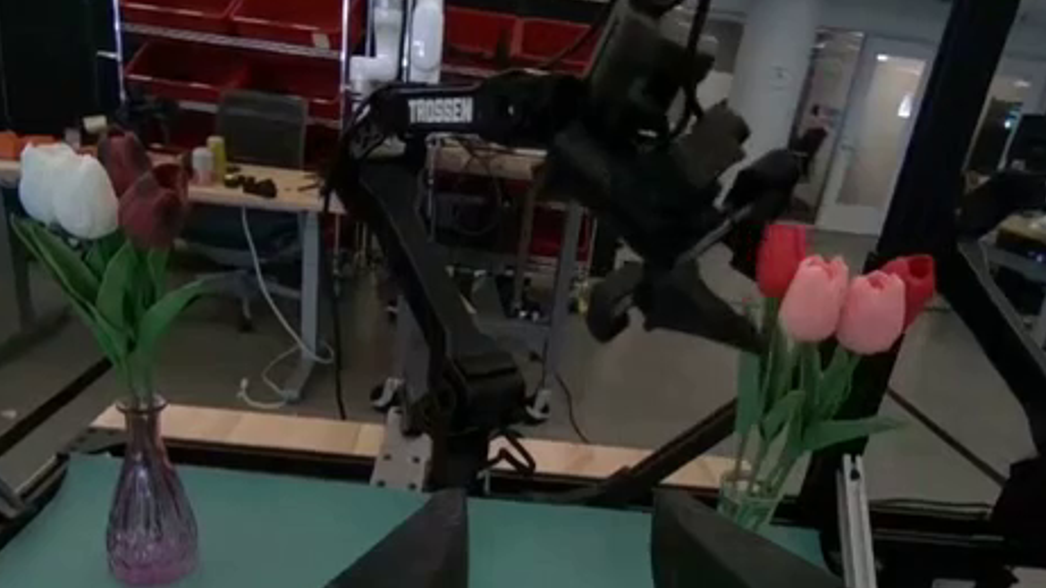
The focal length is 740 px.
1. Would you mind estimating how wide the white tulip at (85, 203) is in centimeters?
3.3 centimeters
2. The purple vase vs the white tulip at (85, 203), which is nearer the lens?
The white tulip
